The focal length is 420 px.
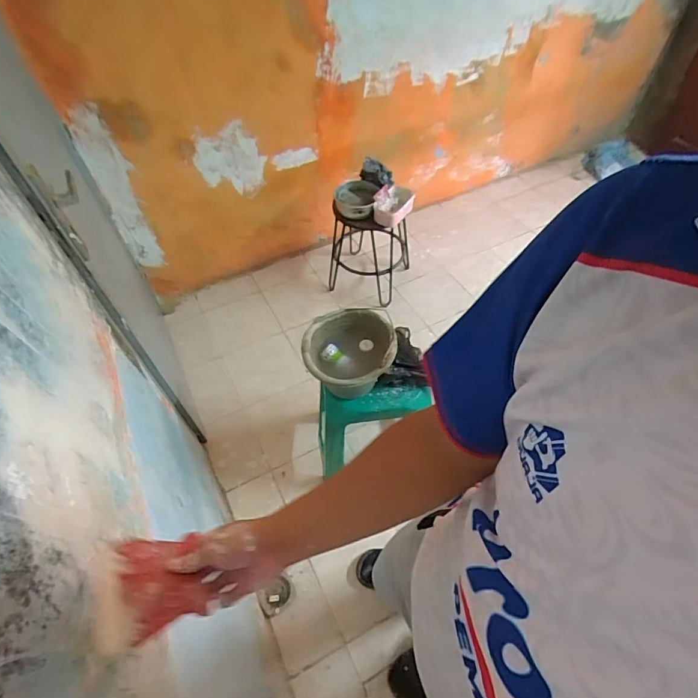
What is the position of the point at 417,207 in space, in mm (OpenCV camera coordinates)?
(382, -793, 2369)

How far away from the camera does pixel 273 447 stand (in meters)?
1.621

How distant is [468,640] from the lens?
314 millimetres

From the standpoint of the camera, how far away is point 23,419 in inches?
17.94

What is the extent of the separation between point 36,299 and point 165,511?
442mm

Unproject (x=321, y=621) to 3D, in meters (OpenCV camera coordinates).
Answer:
(-0.081, 0.807, 1.249)

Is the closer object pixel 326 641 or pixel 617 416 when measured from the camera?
pixel 617 416

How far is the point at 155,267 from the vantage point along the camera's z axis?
200.5 cm

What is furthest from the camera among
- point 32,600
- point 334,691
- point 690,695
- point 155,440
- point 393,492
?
point 334,691

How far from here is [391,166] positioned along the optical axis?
2.040 m

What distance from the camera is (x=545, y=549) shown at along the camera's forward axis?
0.223 meters

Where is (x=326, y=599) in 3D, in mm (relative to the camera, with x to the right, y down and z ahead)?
(-68, 758, 1279)

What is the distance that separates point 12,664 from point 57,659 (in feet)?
0.194

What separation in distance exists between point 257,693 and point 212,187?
186.7cm

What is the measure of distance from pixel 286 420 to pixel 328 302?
0.696 m

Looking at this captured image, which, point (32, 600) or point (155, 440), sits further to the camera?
point (155, 440)

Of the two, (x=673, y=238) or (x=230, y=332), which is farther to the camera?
(x=230, y=332)

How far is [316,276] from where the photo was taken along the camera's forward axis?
2.312 metres

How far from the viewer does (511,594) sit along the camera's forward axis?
0.897ft

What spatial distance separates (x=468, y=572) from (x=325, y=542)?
0.631 feet

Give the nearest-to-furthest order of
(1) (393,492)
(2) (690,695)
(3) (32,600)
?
(2) (690,695)
(3) (32,600)
(1) (393,492)

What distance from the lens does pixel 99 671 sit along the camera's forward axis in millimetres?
392

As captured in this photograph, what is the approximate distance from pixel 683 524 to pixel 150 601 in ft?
1.628
